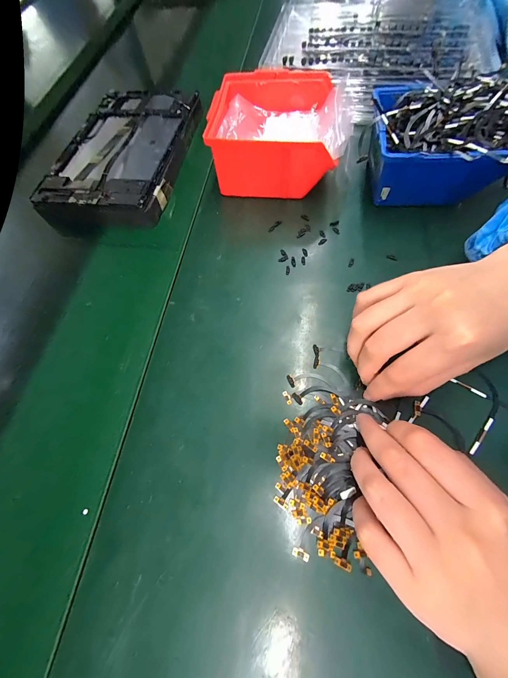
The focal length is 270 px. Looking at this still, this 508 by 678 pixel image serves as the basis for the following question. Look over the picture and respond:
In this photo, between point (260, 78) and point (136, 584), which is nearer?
point (136, 584)

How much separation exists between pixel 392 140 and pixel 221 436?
0.31 metres

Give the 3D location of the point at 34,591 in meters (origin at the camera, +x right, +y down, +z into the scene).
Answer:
(-0.437, 0.504, 0.528)

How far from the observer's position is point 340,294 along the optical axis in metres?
0.25

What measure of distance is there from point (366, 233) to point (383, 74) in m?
0.21

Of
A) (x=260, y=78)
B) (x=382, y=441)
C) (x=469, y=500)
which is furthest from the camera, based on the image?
(x=260, y=78)

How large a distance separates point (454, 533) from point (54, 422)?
0.79 meters

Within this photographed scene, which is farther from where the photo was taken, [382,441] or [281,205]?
[281,205]

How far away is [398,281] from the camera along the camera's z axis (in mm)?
184

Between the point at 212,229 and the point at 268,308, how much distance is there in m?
0.12

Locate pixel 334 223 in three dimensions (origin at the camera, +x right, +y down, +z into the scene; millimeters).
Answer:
(88, -125, 288)

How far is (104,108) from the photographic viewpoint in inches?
15.41

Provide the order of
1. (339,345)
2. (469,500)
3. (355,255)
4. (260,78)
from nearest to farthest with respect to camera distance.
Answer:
(469,500) → (339,345) → (355,255) → (260,78)

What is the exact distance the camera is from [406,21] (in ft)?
1.14

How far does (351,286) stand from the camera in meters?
0.25

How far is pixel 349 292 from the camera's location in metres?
0.25

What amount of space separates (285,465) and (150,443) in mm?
105

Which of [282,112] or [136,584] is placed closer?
[136,584]

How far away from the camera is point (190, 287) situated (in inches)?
10.63

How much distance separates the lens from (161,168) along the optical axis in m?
0.32

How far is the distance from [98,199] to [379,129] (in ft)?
1.01

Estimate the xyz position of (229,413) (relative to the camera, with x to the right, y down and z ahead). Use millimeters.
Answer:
(-20, 62, 219)

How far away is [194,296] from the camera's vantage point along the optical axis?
0.868 feet
